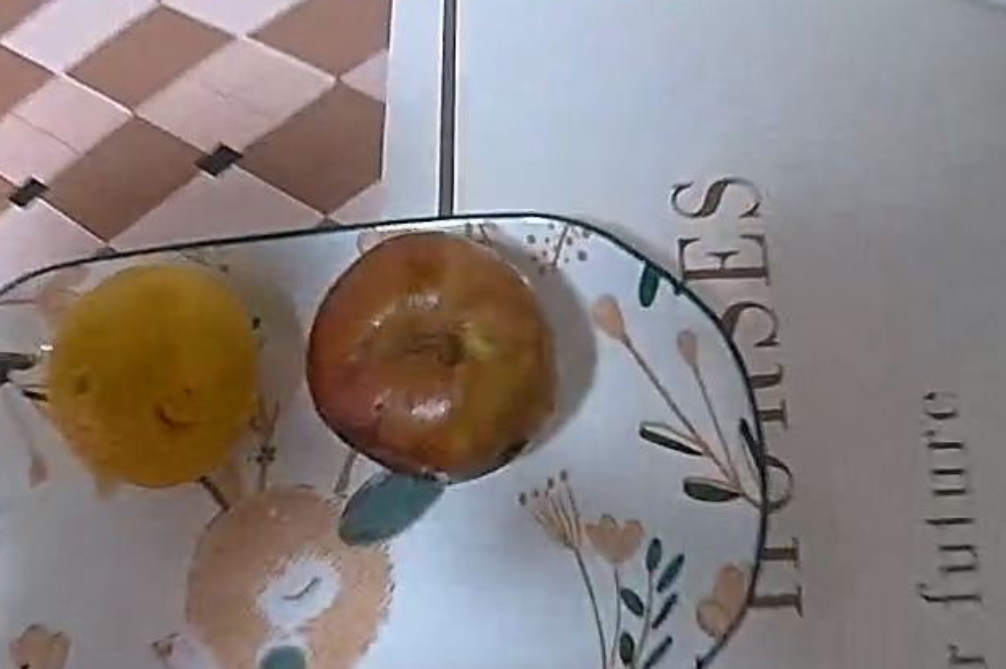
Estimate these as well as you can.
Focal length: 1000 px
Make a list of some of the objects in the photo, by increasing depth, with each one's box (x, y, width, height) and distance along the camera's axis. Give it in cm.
- red apple: [307, 232, 250, 249]; 23.6 cm
- yellow orange fruit: [47, 262, 212, 225]; 24.7 cm

